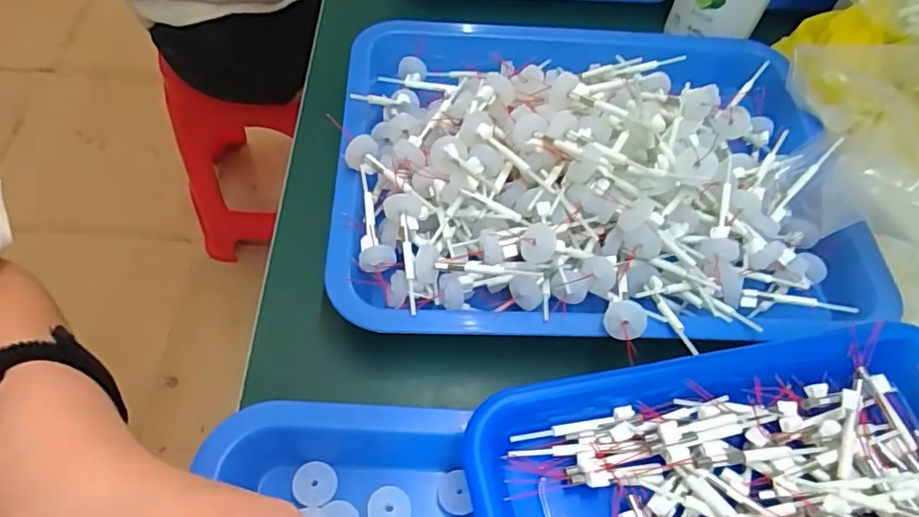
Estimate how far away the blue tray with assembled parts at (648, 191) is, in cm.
36.0
